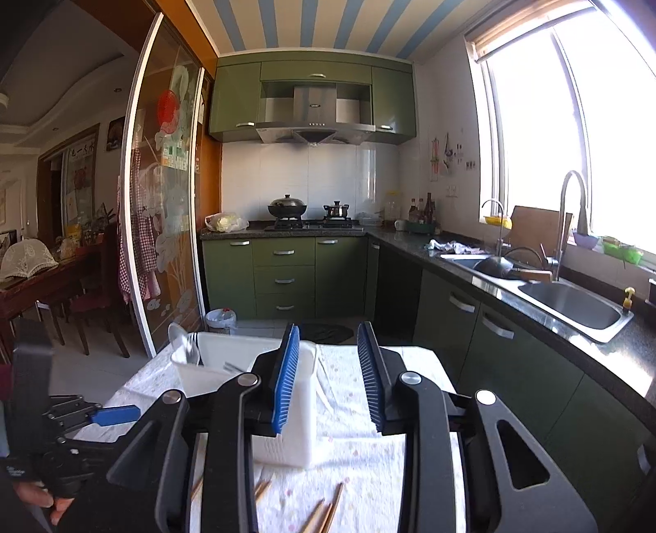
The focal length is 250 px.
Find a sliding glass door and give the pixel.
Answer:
[164,205]

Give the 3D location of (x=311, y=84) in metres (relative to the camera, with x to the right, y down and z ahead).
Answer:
(-0.123, -1.582, 1.718)

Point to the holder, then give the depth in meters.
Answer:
(287, 439), 0.216 meters

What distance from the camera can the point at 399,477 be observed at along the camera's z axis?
0.216m

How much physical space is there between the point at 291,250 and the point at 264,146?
3.601 feet

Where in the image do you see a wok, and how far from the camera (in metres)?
[287,207], 1.929 metres

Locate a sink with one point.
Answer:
(574, 304)

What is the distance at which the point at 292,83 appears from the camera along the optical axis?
168.5 cm

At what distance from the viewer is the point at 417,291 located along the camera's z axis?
1.079 metres

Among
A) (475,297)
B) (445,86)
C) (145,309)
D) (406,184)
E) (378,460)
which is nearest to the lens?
(378,460)

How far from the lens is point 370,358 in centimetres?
9.0

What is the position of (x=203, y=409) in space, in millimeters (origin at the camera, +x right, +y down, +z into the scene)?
(-40, 45, 67)

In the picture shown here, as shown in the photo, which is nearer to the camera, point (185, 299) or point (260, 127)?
point (185, 299)

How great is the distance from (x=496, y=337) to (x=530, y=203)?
0.972 meters

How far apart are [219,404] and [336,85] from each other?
2.360 meters

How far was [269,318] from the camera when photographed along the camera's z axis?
78.84 inches

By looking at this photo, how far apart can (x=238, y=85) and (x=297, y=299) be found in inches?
74.13

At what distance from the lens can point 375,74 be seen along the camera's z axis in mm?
1672

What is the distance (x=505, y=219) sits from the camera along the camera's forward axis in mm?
1091

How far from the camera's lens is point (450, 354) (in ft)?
2.577

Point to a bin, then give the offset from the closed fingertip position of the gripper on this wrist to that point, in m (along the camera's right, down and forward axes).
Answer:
(222,318), offset (-0.791, 0.323, 1.660)

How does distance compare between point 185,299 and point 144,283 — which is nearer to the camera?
point 144,283
